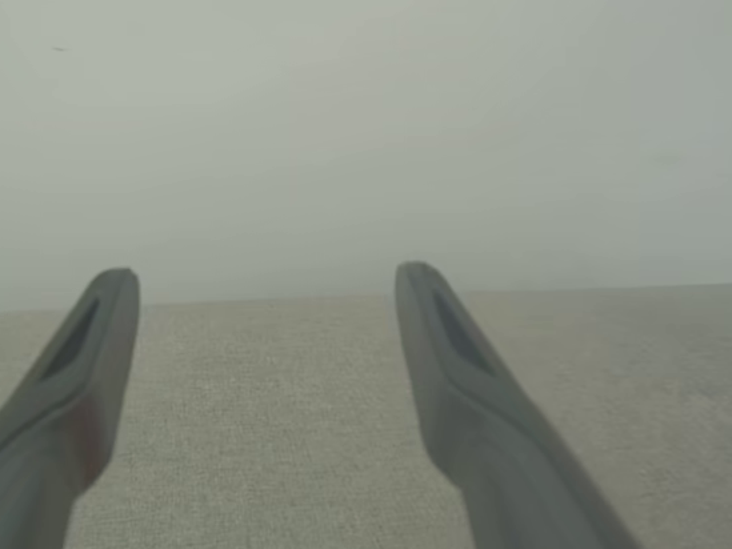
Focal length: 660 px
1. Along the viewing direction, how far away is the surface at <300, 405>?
Relative to the camera, the surface at <300, 405> sits at a depth of 37.4 centimeters.
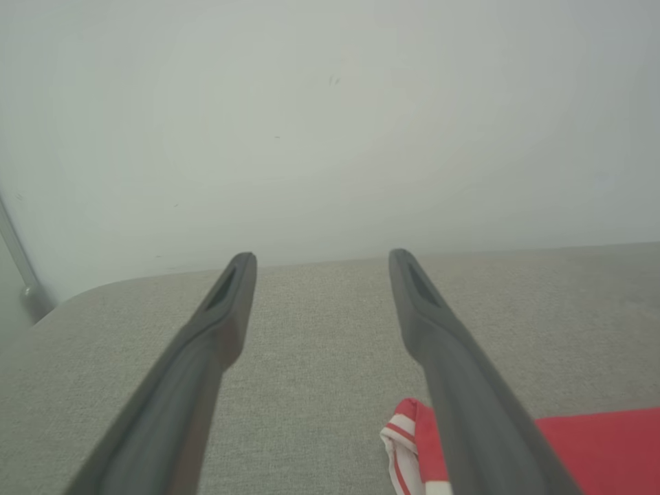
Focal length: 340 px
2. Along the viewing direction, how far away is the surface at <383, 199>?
Relative to the camera, the surface at <383, 199> sits at a depth of 66.9 centimeters.
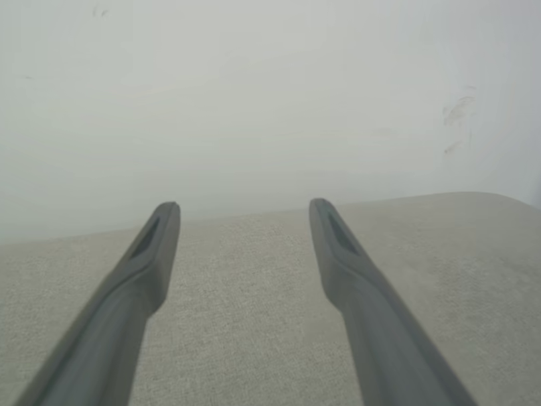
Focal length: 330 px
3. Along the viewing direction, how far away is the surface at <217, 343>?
Relative to the camera, the surface at <217, 343> sits at a depth of 25.7 centimeters.
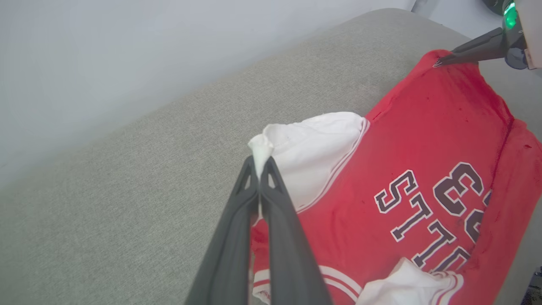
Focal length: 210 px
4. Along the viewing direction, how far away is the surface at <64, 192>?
Relative to the camera, the surface at <64, 192> sits at a depth of 27.2 centimeters.
